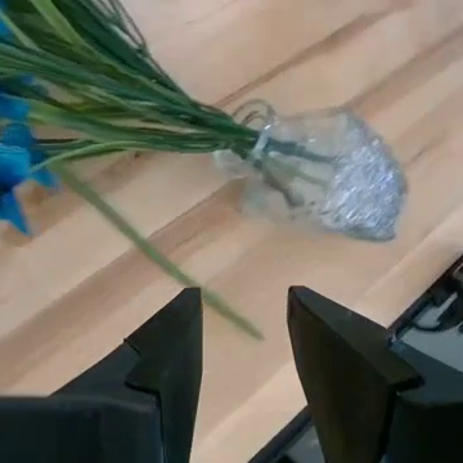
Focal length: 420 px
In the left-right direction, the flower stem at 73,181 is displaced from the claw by eighty-four millimetres to the left.
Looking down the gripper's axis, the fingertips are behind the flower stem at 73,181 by one hundred thirty-four millimetres.
